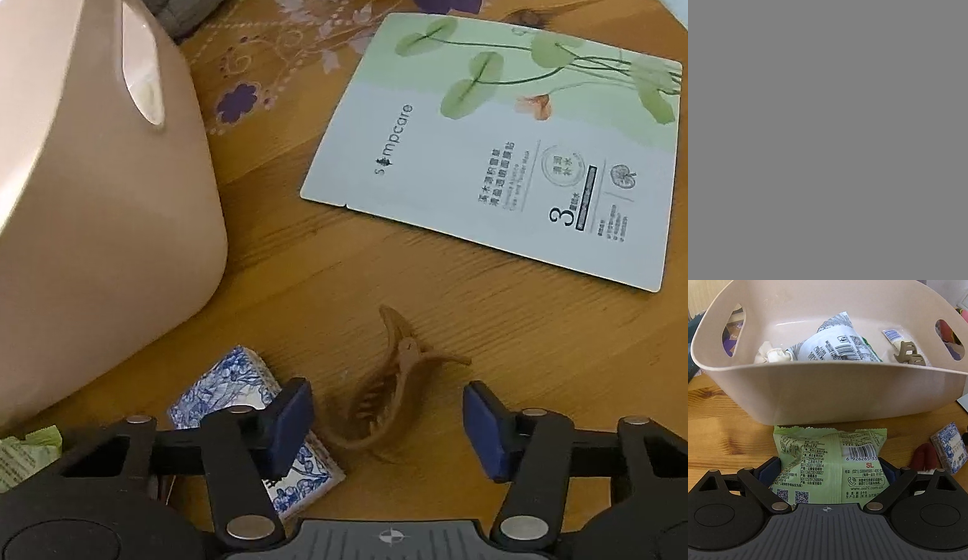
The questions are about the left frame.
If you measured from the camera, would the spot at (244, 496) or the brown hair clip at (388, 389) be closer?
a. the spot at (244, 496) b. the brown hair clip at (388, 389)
a.
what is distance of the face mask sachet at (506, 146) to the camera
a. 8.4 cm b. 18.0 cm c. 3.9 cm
b.
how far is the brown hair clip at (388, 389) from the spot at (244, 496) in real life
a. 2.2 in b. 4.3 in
b.
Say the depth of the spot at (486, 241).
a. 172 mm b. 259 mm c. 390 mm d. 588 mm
a.
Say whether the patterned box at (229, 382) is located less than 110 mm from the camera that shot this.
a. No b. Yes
a.
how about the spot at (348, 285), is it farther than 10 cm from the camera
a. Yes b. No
a.
